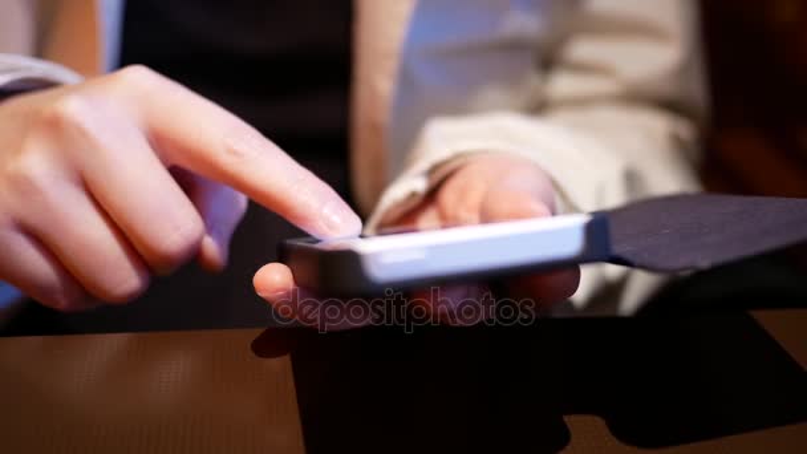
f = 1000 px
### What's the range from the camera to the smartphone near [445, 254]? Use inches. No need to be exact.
15 inches

